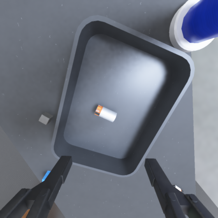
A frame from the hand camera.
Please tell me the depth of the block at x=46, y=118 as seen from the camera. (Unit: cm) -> 25.5 centimetres
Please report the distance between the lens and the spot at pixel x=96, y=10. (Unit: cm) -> 20.3 centimetres
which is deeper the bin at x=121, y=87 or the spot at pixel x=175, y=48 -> the bin at x=121, y=87
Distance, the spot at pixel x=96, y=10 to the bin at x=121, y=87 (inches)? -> 6.3 inches
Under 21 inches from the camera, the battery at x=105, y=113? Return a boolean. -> true
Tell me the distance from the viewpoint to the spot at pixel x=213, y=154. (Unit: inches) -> 25.2 inches
